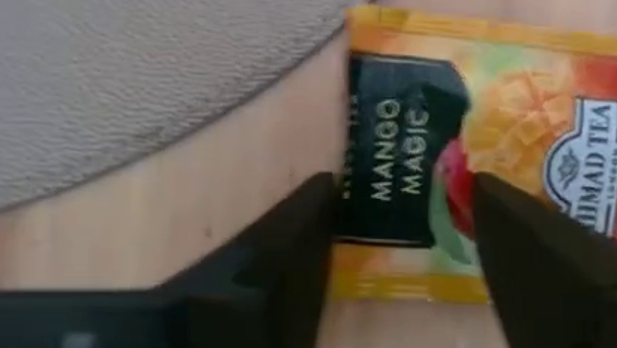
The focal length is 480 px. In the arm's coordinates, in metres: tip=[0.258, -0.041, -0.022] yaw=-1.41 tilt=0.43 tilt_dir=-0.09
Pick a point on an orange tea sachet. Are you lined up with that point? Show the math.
Orange tea sachet: at (498, 163)
Where the gripper would land: (404, 197)
Offset right in the picture ≈ 0.015 m
Offset up in the picture ≈ 0.008 m
Picture right, in the arm's axes = (cos(yaw), sin(yaw)) = (cos(-1.41), sin(-1.41)) = (0.160, -0.987)
Picture up, in the arm's axes = (-sin(yaw), cos(yaw)) = (0.987, 0.160)
Move = offset right · picture right + offset up · picture up = 0.015 · (0.160, -0.987) + 0.008 · (0.987, 0.160) = (0.010, -0.014) m
Target = tip + move = (0.258, -0.041) + (0.010, -0.014) = (0.268, -0.055) m
Distance to move = √(0.010² + (-0.014)²) = 0.017 m
Lined up (within 0.02 m)? 0.017 < 0.02, so yes
